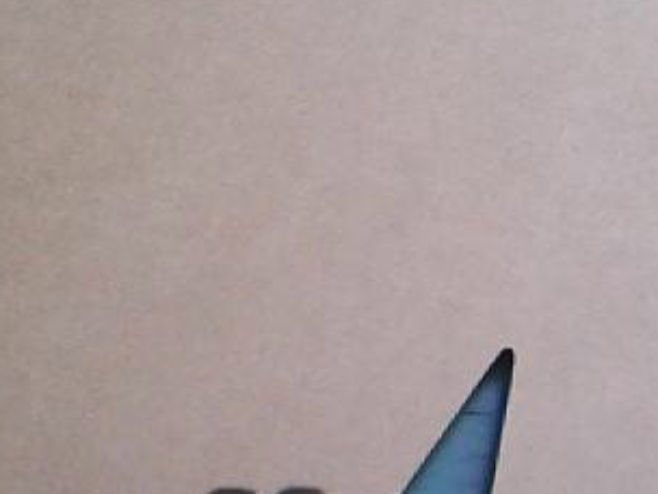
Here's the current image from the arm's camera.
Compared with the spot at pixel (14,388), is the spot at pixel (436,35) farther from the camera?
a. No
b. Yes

b

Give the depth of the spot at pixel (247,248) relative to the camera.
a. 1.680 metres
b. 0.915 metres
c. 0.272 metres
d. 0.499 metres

c

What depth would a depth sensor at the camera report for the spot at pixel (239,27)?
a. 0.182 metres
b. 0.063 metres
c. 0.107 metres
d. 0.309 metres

d

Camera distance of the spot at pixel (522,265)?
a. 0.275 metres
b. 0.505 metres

a

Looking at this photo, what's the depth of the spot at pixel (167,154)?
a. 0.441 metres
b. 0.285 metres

b

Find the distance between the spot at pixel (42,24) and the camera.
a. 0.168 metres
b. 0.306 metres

b

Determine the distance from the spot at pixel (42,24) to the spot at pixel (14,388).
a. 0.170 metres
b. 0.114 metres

b

